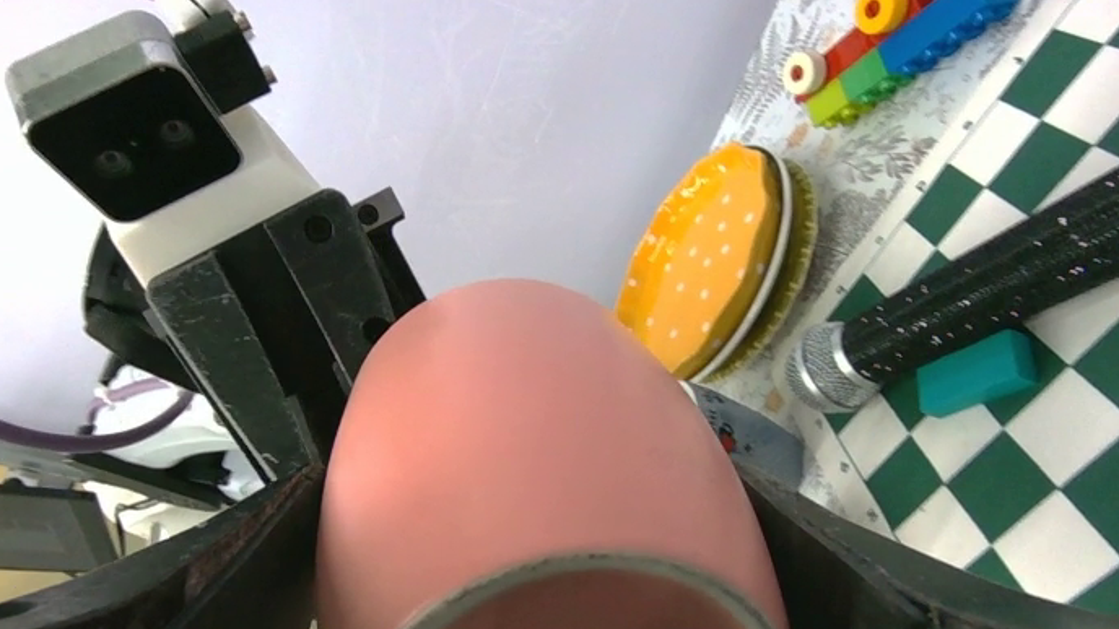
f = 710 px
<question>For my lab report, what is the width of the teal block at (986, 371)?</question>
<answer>Around 0.026 meters, I'd say.</answer>
